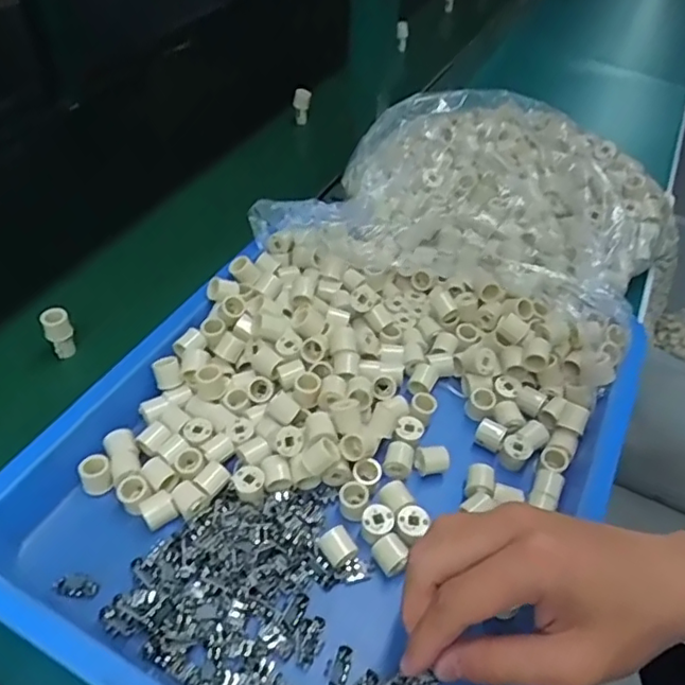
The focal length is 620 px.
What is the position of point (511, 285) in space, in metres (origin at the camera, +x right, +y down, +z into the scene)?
(0.137, -0.046, 0.498)

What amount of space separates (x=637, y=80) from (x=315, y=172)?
599 mm

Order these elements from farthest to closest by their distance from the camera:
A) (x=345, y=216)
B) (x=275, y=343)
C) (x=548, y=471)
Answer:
1. (x=345, y=216)
2. (x=275, y=343)
3. (x=548, y=471)

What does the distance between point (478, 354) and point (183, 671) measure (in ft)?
0.952

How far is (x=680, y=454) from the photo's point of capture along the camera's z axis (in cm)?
115.0

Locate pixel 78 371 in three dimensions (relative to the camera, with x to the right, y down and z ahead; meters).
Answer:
(-0.220, 0.024, 0.515)

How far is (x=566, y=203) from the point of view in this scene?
56.0cm

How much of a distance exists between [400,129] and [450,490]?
0.358 metres

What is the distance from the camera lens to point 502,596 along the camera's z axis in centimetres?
26.8

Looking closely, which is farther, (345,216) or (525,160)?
(525,160)

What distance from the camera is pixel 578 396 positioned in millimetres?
466

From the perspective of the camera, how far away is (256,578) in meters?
0.368

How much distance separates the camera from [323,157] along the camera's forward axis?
0.838 meters

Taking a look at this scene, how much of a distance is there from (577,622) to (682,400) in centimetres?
92.1

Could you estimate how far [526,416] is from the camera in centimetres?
47.2

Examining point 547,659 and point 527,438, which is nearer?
point 547,659

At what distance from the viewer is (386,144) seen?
2.069 feet

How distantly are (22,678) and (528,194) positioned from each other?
20.81 inches

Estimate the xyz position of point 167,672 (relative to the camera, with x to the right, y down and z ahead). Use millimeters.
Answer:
(-96, 181, 337)

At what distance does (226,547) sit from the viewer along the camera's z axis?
380mm

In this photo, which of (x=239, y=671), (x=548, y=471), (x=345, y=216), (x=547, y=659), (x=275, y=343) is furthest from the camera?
(x=345, y=216)

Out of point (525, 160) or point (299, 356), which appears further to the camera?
point (525, 160)

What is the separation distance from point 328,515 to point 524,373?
0.622ft
